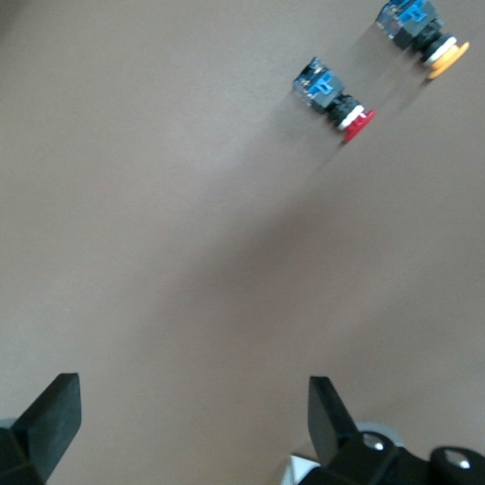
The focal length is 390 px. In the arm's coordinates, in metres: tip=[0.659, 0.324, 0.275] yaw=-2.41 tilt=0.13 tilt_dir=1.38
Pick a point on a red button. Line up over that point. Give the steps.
Red button: pixel (336, 100)
Spot straight below the gripper: (238, 249)
Error right in the image ≈ 0.095 m
Error up in the image ≈ 0.150 m
Image right, in the arm's axes = (cos(yaw), sin(yaw)) = (cos(-2.41), sin(-2.41)) = (-0.744, -0.668)
Image up, in the arm's axes = (-sin(yaw), cos(yaw)) = (0.668, -0.744)
Move = error right × image right + error up × image up = 0.095 × (-0.744, -0.668) + 0.150 × (0.668, -0.744) = (0.030, -0.175) m
Goal = tip + move = (0.659, 0.324) + (0.030, -0.175) = (0.689, 0.149) m
Distance to move = √(0.030² + (-0.175)²) = 0.178 m
Lined up before moving (within 0.02 m)? 0.178 ≥ 0.02, so no
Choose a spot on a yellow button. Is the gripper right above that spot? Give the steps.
Yellow button: pixel (423, 35)
Spot straight below the gripper: (238, 249)
Error right in the image ≈ 0.169 m
Error up in the image ≈ 0.205 m
Image right, in the arm's axes = (cos(yaw), sin(yaw)) = (cos(-2.41), sin(-2.41)) = (-0.744, -0.668)
Image up, in the arm's axes = (-sin(yaw), cos(yaw)) = (0.668, -0.744)
Move = error right × image right + error up × image up = 0.169 × (-0.744, -0.668) + 0.205 × (0.668, -0.744) = (0.011, -0.265) m
Goal = tip + move = (0.659, 0.324) + (0.011, -0.265) = (0.670, 0.059) m
Distance to move = √(0.011² + (-0.265)²) = 0.265 m
Lined up (within 0.02 m)? 0.265 ≥ 0.02, so no
